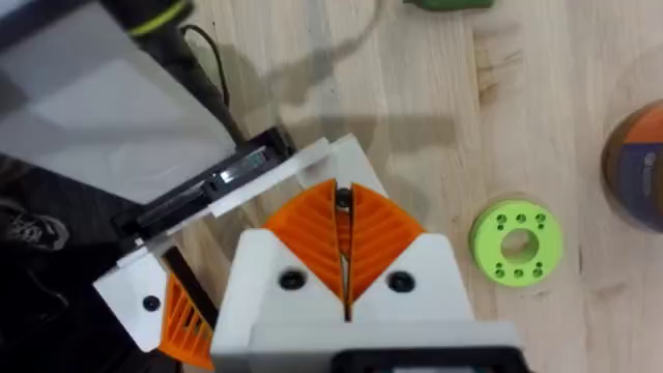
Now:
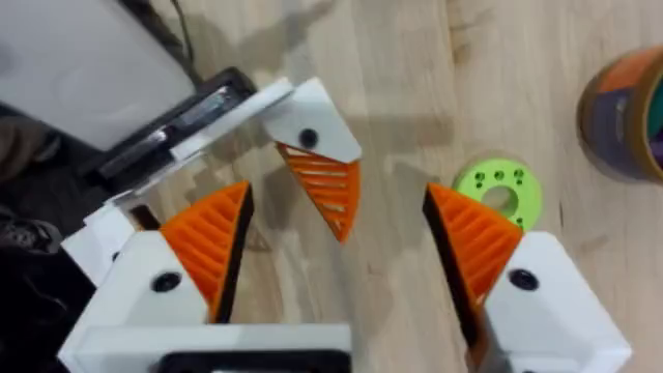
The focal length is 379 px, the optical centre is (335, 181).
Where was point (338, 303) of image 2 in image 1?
hidden
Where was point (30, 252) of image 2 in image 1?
[36, 247]
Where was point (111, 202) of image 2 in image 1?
[145, 247]
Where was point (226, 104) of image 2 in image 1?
[266, 164]
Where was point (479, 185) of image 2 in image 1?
[500, 227]
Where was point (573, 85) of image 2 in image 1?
[599, 131]
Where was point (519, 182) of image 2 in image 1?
[541, 226]
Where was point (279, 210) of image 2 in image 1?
hidden
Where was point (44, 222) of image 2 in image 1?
[51, 218]
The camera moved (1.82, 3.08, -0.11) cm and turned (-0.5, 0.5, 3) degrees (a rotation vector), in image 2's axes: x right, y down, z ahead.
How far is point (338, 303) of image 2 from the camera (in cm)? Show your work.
Same point in image 1: hidden, so can't triangulate
Estimated depth: about 42.9 cm
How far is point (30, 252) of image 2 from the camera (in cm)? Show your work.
Same point in image 1: (36, 247)
Lens distortion: small
With the camera's turn undone = (36, 247) rotated by (0.5, -0.5, -3) degrees = (35, 260)
Parallax in y = 260 - 252 = 8 px, too small to triangulate
Estimated depth: about 130.1 cm
